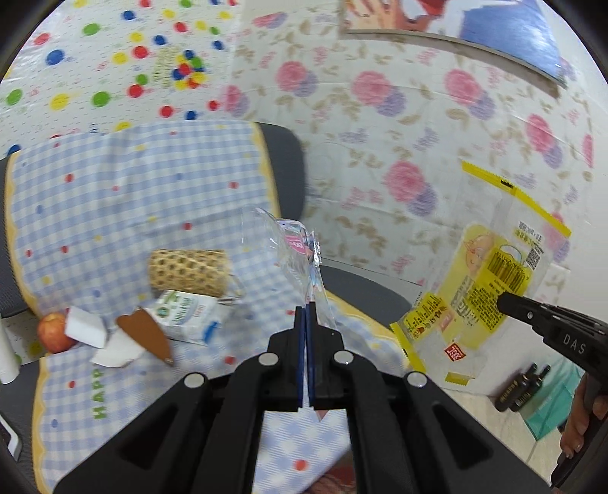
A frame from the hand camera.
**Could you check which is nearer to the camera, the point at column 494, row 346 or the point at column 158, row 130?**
The point at column 494, row 346

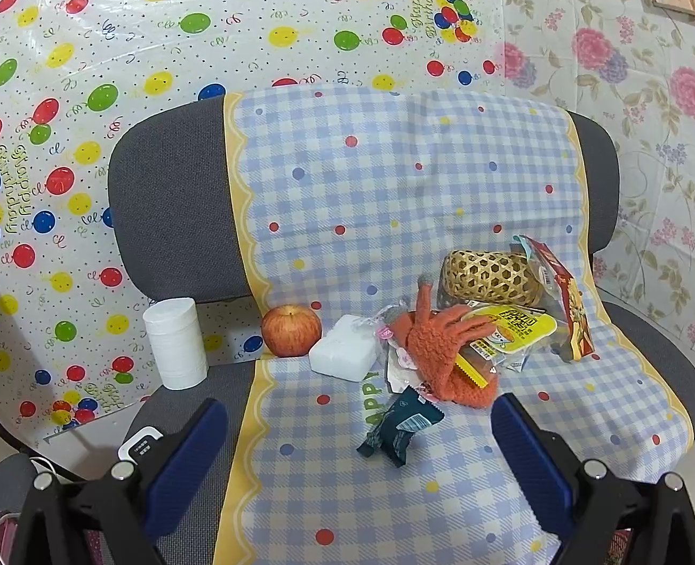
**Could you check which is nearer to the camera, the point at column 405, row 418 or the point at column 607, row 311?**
The point at column 405, row 418

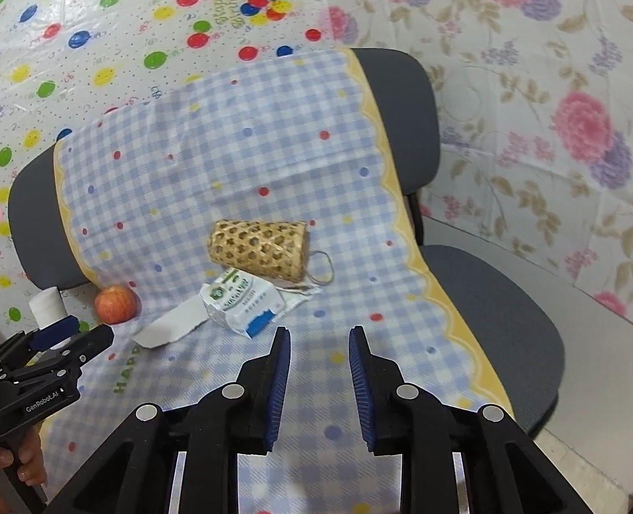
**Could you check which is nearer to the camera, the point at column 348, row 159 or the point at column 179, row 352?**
The point at column 179, row 352

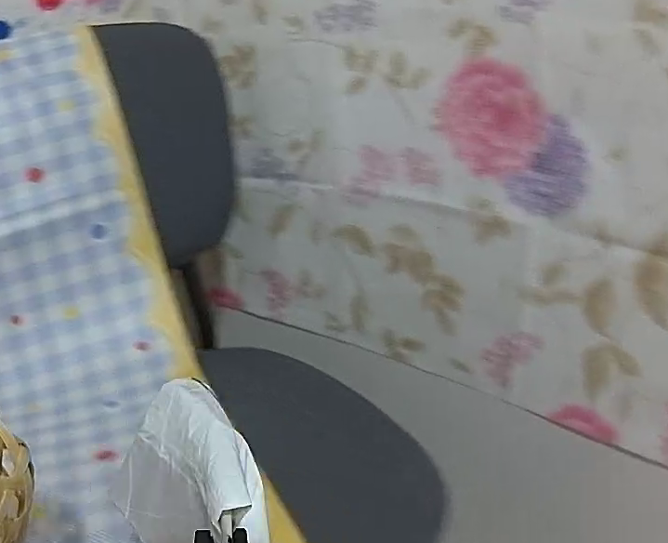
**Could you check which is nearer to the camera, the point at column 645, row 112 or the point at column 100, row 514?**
The point at column 100, row 514

